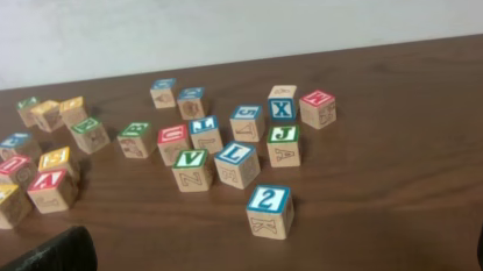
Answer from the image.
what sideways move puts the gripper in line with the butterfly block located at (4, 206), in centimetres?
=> 25.8 cm left
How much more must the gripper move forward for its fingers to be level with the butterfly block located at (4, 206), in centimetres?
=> 21.1 cm
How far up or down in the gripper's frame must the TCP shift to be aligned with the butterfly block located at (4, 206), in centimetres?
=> 15.0 cm down
